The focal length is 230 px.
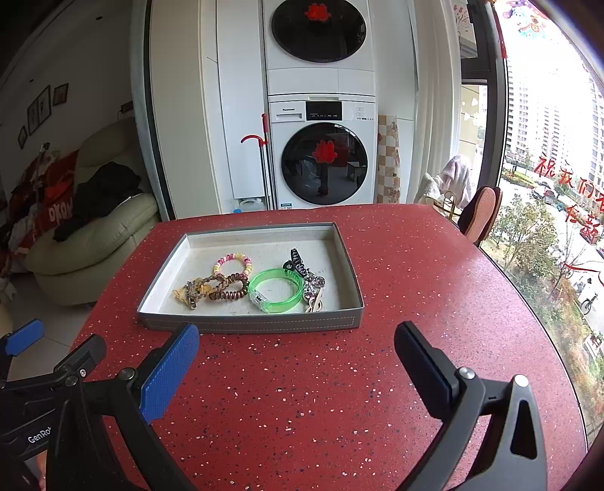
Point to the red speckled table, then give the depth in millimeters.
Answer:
(415, 272), 341 millimeters

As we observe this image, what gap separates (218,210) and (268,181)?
0.950 ft

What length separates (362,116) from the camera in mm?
1065

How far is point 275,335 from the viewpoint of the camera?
0.27m

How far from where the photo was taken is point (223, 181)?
1.16 meters

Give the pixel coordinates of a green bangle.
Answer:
(276,290)

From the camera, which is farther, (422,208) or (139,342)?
(422,208)

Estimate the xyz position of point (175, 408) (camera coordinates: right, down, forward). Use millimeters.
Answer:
(-127, 159, 183)

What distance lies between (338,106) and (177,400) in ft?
4.35

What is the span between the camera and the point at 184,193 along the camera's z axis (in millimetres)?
1021

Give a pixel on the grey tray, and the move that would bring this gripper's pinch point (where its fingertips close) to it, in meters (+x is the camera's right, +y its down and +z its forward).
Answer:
[249, 325], offset (-0.054, 0.040, 0.126)

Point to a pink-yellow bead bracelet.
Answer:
(233, 263)

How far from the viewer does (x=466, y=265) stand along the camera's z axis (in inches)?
13.45

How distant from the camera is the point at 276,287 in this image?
12.90 inches

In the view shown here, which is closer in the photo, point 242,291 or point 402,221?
point 242,291

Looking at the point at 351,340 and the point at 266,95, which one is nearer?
the point at 351,340

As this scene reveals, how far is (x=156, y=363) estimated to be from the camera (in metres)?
0.07

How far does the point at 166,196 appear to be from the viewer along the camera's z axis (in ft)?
3.38

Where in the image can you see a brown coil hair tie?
[230,289]

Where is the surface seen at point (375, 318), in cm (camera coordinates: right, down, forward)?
(10.1, 7.6, 27.7)

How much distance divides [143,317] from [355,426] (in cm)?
28.0

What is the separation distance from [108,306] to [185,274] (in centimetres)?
16.6
